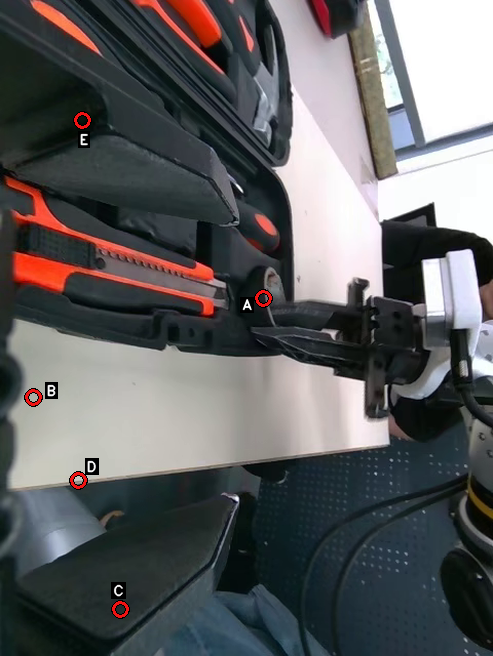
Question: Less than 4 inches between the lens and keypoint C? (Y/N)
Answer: Y

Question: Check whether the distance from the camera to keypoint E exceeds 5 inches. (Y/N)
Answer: N

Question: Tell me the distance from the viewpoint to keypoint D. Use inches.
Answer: It's 6.9 inches away.

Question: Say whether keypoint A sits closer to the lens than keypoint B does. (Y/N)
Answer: N

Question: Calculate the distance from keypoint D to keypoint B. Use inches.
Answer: They're about 1.7 inches apart.

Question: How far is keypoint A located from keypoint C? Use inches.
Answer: Estimated: 8.2 inches.

